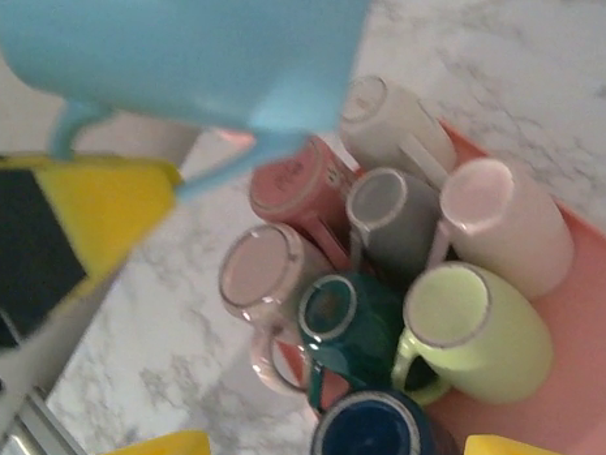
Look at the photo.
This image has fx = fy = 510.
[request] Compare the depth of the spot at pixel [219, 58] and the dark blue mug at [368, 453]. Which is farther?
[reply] Of the spot at pixel [219, 58] and the dark blue mug at [368, 453], the camera is farther from the dark blue mug at [368, 453].
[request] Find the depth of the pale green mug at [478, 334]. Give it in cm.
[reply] The pale green mug at [478, 334] appears at a camera distance of 28.9 cm.
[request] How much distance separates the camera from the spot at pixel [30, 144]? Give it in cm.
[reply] The image puts the spot at pixel [30, 144] at a depth of 69.2 cm.
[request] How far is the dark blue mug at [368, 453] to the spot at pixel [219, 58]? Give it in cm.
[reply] Taking depth into account, the dark blue mug at [368, 453] and the spot at pixel [219, 58] are 25.5 cm apart.
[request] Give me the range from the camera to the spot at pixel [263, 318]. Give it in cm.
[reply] The spot at pixel [263, 318] has a depth from the camera of 39.5 cm.
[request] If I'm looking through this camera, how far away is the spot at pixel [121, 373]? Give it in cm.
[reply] The distance from the camera to the spot at pixel [121, 373] is 64.8 cm.
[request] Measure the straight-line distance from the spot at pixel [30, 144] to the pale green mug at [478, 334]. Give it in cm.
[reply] A string stretched from the spot at pixel [30, 144] to the pale green mug at [478, 334] would measure 63.0 cm.
